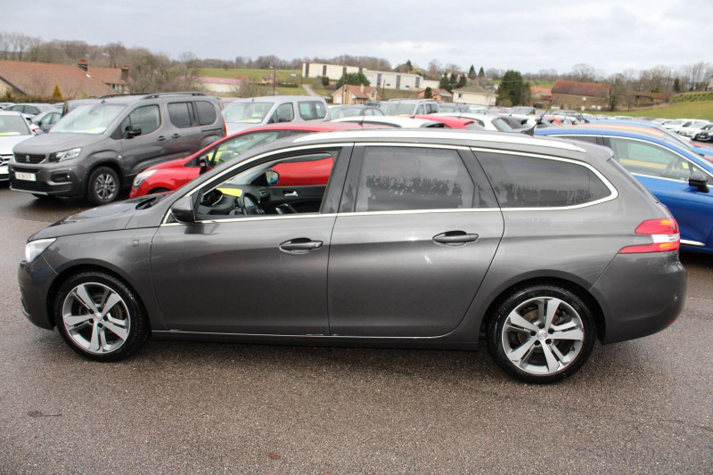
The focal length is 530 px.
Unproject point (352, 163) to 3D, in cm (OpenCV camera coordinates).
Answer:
(-3, -50, 359)

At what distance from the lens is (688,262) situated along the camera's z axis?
6820 mm

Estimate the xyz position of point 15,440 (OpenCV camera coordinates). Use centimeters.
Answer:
(-190, 113, 295)

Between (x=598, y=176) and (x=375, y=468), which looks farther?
(x=598, y=176)

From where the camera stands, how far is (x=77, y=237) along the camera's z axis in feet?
12.4

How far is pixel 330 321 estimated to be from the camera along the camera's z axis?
11.6 feet

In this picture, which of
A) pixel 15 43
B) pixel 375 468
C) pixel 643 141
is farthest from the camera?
pixel 15 43

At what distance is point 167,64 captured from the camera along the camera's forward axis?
56.8 meters

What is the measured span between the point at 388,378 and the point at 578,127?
5.41 m

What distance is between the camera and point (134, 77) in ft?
183

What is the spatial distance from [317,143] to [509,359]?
195 cm

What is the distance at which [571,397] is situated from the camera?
11.4 feet

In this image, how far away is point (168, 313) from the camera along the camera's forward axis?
371 cm

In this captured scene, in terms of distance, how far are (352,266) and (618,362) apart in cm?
221

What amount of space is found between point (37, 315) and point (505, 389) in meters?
3.38

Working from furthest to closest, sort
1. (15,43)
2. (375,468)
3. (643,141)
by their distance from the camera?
(15,43), (643,141), (375,468)

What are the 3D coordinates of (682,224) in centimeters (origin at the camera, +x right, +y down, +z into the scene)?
(391, -16, 637)

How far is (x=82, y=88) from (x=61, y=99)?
14607 mm

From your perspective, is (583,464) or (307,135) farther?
(307,135)

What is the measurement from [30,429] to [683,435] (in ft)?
12.4

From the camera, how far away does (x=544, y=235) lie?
11.1 ft

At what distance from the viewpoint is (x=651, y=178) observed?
262 inches

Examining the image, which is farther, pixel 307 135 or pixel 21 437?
pixel 307 135
